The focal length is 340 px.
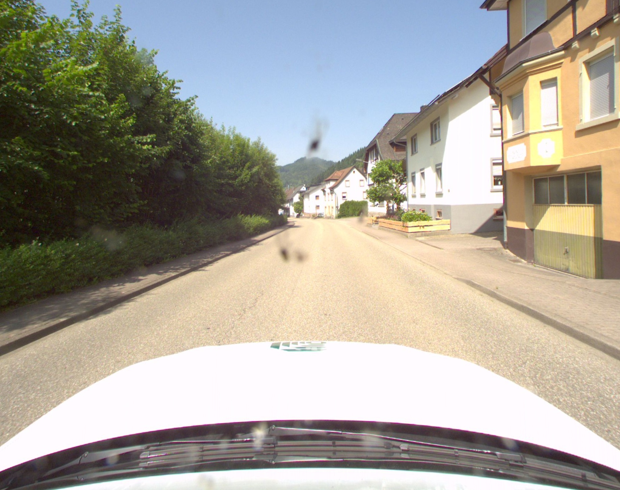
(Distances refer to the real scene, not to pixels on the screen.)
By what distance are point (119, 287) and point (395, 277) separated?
6.51 m

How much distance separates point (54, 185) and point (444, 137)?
1847 centimetres

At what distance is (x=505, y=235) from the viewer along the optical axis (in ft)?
42.5

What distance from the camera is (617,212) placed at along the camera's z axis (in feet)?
27.0

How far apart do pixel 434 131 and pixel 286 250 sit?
13064mm

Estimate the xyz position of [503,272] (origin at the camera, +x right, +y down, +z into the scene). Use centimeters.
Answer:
(459, 61, 852)

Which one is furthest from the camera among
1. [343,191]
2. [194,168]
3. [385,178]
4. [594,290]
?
[343,191]

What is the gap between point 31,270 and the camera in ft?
20.7

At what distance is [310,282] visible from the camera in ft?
25.9

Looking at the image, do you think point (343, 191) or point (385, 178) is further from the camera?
point (343, 191)

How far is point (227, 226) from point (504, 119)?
43.6ft

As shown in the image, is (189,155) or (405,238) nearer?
(189,155)

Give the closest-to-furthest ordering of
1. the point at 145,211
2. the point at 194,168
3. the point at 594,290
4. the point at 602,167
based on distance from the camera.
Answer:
the point at 594,290, the point at 602,167, the point at 145,211, the point at 194,168

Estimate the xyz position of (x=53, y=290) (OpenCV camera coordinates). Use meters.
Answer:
(-5.31, 0.92, 6.93)

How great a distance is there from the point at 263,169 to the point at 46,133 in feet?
92.7

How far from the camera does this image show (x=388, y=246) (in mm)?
15565

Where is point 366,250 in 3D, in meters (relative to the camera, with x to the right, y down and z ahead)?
(2.29, 0.17, 14.33)

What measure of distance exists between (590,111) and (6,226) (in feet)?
48.8

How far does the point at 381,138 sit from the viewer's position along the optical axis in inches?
1521

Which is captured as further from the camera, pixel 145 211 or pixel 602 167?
pixel 145 211

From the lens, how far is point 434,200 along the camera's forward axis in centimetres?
2188

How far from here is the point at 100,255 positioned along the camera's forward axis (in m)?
8.24

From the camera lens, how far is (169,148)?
37.9ft
